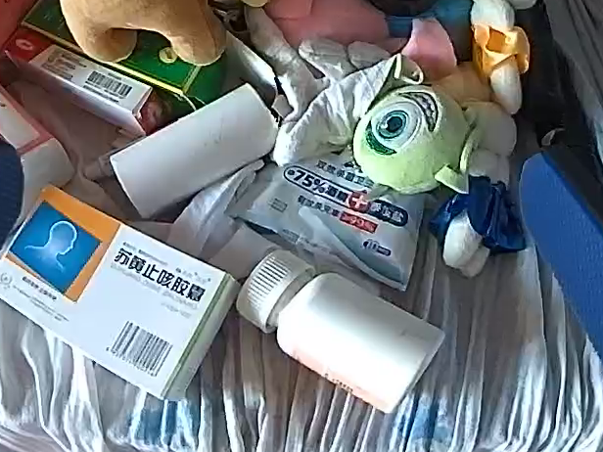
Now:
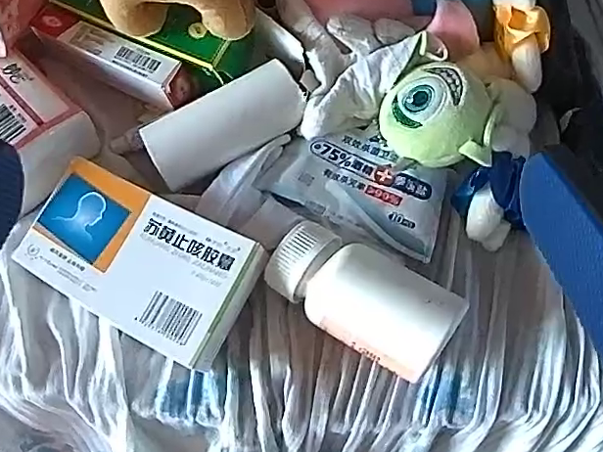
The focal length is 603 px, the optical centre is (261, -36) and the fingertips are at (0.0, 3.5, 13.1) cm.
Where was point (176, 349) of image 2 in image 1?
[147, 380]
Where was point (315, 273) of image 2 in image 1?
[288, 303]
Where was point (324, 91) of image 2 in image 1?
[296, 117]
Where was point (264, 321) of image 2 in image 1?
[238, 350]
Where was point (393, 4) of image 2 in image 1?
[367, 26]
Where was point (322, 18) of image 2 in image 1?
[294, 42]
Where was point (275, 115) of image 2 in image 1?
[248, 141]
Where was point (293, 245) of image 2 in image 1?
[263, 275]
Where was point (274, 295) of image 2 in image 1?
[247, 325]
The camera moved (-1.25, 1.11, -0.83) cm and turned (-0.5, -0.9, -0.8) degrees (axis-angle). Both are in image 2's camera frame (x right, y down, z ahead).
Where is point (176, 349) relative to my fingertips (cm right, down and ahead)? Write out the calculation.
Same point in image 1: (147, 380)
Lens distortion: too large to triangulate
Estimated depth: about 25.2 cm
Right of the camera: about -4.2 cm
Down from the camera: about 19.1 cm
Offset = (right, down, depth) - fingertips = (-4.2, 19.1, 25.2) - (0.0, 3.5, 13.1) = (-4.2, 15.6, 12.1) cm
Between the fingers? no
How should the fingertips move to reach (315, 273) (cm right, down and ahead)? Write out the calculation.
Same point in image 1: (288, 303)
Lens distortion: too large to triangulate
Estimated depth: about 27.7 cm
Right of the camera: about 2.8 cm
Down from the camera: about 15.7 cm
Offset = (right, down, depth) - fingertips = (2.8, 15.7, 27.7) - (0.0, 3.5, 13.1) = (2.8, 12.2, 14.6) cm
Between the fingers? no
